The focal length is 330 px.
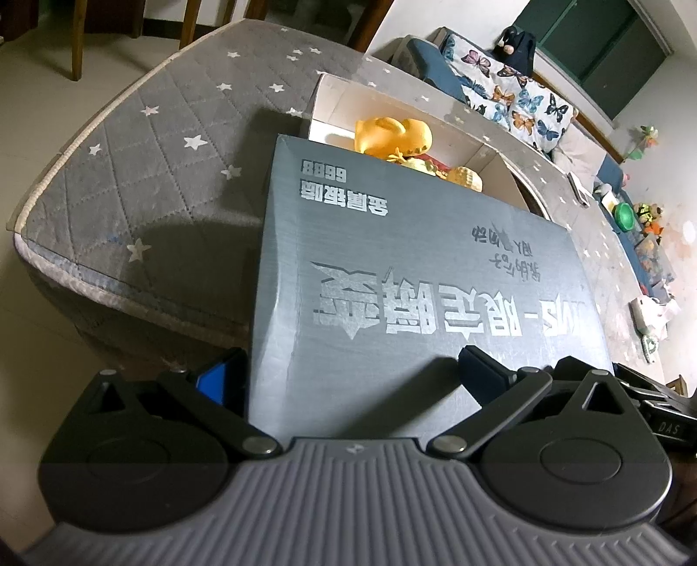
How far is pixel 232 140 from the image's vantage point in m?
0.31

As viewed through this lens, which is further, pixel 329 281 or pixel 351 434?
pixel 329 281

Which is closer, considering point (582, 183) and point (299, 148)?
point (299, 148)

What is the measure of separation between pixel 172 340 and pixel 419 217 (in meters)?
0.19

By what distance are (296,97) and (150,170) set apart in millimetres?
245

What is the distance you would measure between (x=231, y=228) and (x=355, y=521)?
0.820ft

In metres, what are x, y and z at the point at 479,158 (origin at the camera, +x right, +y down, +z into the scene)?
(0.182, -0.162, 0.432)

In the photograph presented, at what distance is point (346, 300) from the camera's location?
0.14 meters

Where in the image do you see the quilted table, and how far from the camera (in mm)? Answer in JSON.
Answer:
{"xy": [153, 153], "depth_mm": 259}

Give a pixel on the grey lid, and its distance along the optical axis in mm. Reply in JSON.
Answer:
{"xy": [418, 279], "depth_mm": 163}

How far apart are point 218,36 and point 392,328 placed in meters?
0.62

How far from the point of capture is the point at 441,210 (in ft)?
0.62

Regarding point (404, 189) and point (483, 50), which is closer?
point (404, 189)

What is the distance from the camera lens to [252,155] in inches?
12.23

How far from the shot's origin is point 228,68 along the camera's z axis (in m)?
0.39

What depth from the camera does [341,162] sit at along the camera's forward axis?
0.17m

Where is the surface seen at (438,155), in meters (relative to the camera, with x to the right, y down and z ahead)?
(0.117, -0.162, 0.432)

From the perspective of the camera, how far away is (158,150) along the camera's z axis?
0.26 meters

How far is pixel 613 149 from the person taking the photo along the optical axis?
96.40 inches
